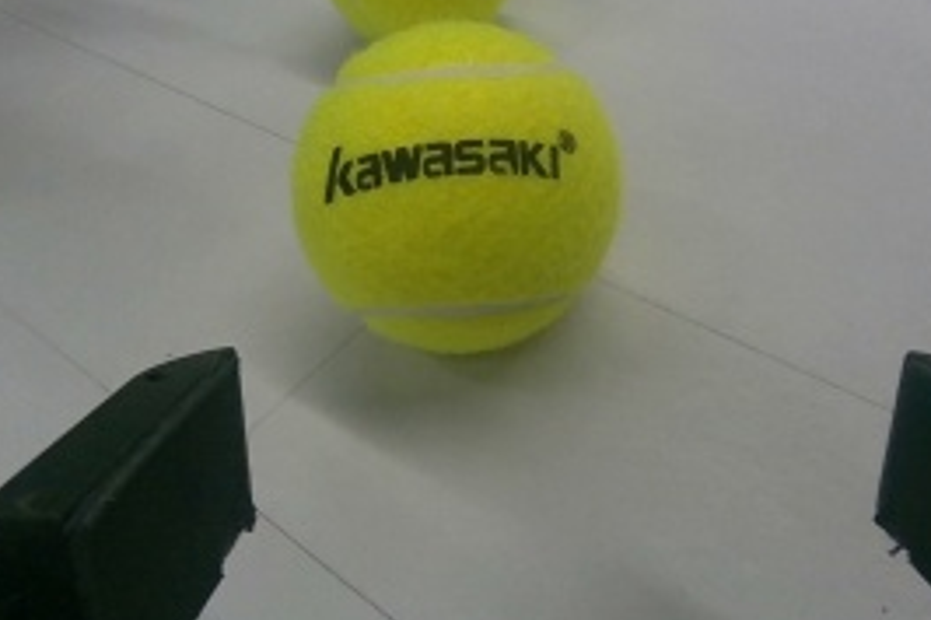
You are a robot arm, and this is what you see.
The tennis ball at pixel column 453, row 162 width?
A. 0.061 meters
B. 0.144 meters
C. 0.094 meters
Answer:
A.
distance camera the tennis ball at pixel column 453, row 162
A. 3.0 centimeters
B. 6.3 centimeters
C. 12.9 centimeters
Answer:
C.
